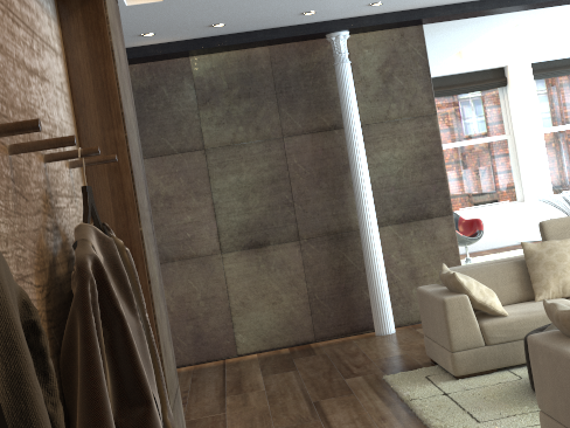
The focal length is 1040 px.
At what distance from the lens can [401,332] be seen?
384 inches

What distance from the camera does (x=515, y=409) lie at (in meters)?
5.96

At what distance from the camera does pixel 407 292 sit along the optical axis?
10.1 metres

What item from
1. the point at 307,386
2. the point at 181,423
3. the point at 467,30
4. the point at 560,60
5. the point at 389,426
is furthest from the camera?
the point at 560,60

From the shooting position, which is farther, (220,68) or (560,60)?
(560,60)

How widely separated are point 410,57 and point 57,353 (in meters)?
8.73

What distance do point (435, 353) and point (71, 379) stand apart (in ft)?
20.3

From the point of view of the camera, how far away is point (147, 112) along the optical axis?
995 cm

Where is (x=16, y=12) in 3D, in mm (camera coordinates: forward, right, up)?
(1803, -454, 344)

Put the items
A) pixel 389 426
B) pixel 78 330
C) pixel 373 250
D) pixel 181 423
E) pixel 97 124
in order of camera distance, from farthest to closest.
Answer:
pixel 373 250 → pixel 389 426 → pixel 181 423 → pixel 97 124 → pixel 78 330

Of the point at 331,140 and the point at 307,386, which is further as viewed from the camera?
the point at 331,140

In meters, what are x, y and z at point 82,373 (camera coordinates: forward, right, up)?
(1.61, -0.30, -0.24)

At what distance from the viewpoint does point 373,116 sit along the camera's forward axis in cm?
1007

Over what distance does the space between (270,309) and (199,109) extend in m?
2.03

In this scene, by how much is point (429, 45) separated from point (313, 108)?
3168mm

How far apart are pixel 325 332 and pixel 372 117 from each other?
2.14 m

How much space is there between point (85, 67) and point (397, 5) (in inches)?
286

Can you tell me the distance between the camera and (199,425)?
7.24 m

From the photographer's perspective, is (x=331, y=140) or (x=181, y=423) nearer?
(x=181, y=423)

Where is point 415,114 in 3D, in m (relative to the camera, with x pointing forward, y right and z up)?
(10.11, 1.28, 0.98)

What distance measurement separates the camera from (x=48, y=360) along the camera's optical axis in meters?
1.15

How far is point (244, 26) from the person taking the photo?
926cm

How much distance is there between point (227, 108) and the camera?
10.00 m
